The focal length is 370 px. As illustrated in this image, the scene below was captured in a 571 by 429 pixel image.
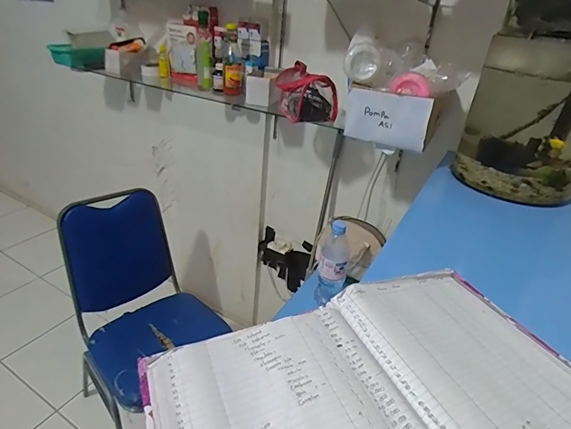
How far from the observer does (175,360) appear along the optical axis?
13.67 inches

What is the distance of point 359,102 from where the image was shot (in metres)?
0.86

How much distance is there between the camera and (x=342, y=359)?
361 millimetres

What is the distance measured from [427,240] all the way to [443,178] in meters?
0.17

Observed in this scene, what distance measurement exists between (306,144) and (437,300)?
96.2cm

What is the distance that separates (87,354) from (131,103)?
119.5 cm

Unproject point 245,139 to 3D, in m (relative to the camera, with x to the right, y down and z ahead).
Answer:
(-0.161, -0.304, 1.509)

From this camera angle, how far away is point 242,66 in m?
1.22

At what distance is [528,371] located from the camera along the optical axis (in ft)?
1.27

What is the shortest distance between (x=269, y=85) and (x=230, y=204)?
754mm

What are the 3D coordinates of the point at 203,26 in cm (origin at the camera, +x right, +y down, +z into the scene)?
(-26.4, -60.8, 120.6)

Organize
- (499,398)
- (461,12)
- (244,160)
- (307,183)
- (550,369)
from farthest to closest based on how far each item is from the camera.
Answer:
(244,160), (307,183), (461,12), (550,369), (499,398)

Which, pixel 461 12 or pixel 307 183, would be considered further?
pixel 307 183

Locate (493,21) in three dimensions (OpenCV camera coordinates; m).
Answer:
(0.541, -0.502, 0.971)

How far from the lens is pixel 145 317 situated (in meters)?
1.34

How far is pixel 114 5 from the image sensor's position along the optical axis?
1.92 m

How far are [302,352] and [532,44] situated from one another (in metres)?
0.79

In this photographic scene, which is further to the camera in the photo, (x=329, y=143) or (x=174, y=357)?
(x=329, y=143)

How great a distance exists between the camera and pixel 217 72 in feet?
4.15

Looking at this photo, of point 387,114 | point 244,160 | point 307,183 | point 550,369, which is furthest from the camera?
point 244,160

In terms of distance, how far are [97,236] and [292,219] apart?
70.3cm

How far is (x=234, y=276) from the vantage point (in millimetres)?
1788
